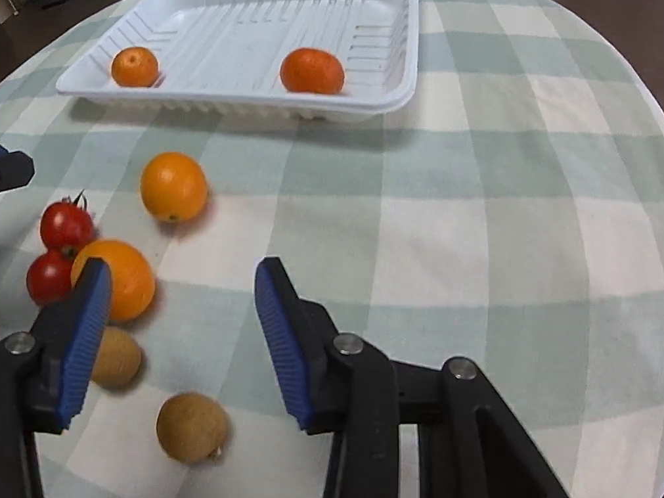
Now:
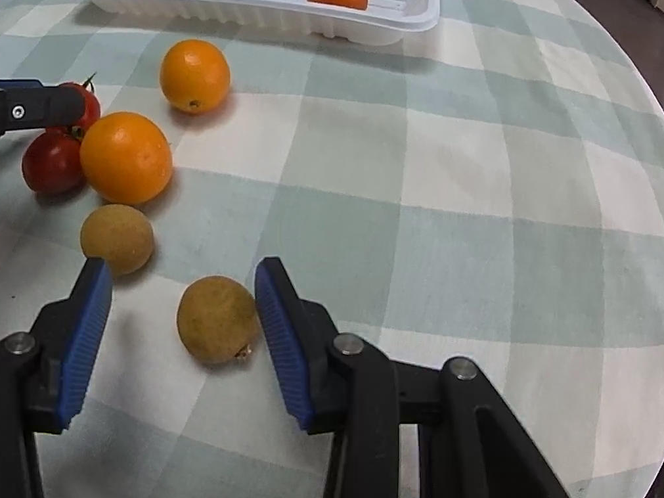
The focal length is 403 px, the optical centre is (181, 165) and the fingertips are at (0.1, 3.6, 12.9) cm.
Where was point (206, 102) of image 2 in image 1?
[184, 215]
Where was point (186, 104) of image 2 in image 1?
[166, 218]
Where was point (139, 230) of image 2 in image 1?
[125, 351]
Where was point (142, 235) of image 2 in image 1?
[128, 355]
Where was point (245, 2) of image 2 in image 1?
[222, 98]
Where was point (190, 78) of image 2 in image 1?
[167, 194]
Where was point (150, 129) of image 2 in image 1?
[132, 253]
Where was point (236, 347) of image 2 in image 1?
[207, 451]
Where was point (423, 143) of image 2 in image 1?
[396, 235]
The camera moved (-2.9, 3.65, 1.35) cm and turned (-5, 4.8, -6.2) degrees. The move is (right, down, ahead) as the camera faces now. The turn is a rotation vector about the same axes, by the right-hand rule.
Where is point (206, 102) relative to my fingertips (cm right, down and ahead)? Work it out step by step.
Same point in image 1: (184, 215)
Lens distortion: small
Without the rotation = (184, 215) rotated by (5, -4.8, 6.2) degrees = (147, 178)
Parallax in y = 178 - 102 = 76 px
Pixels from centre = 178 - 165 = 13 px
Depth = (focal length · move down - pixels from centre · move ahead) / parallax = (403 · 3.65 - 13 · 1.35) / 76 = (1470.95 - 17.55) / 76 = 1453.4 / 76 = 19.1 cm
Right of the camera = (x - centre x) · depth / focal length = (206 - 181) · 19.1 / 403 = 1.2 cm
Down from the camera = (y - centre y) · depth / focal length = (102 - 165) · 19.1 / 403 = -3.0 cm
Offset = (right, down, depth) - fingertips = (1.2, -3.0, 19.1) - (0.1, 3.6, 12.9) = (1.1, -6.6, 6.2) cm
Would closing now pinch that exact spot? no
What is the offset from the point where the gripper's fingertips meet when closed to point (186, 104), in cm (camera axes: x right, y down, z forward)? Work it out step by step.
Same point in image 1: (166, 218)
Lens distortion: small
Without the rotation = (166, 218) rotated by (5, -4.8, 6.2) degrees = (129, 179)
Parallax in y = 179 - 104 = 75 px
Pixels from centre = 179 - 165 = 14 px
Depth = (focal length · move down - pixels from centre · move ahead) / parallax = (403 · 3.65 - 14 · 1.35) / 75 = (1470.95 - 18.9) / 75 = 1452.05 / 75 = 19.4 cm
Right of the camera = (x - centre x) · depth / focal length = (186 - 181) · 19.4 / 403 = 0.2 cm
Down from the camera = (y - centre y) · depth / focal length = (104 - 165) · 19.4 / 403 = -2.9 cm
Offset = (right, down, depth) - fingertips = (0.2, -2.9, 19.4) - (0.1, 3.6, 12.9) = (0.1, -6.5, 6.5) cm
Would closing now pinch that exact spot? no
